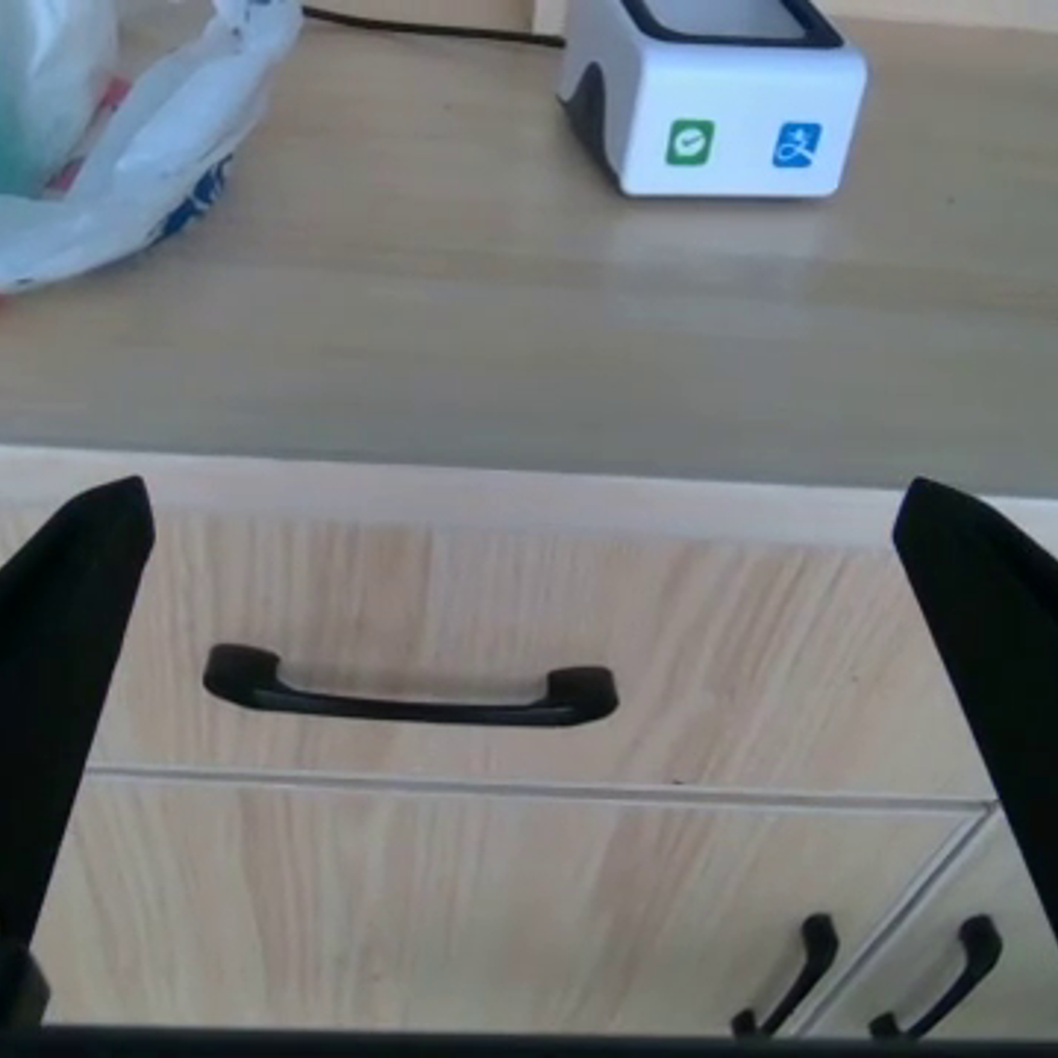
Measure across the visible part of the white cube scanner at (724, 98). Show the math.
Actual size ≈ 12.5 cm
Opposite edges: (562, 98), (862, 98)
Apparent size = 862 - 562 = 300 px
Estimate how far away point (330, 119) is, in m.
0.41
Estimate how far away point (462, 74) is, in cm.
46.0
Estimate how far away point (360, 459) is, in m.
0.25
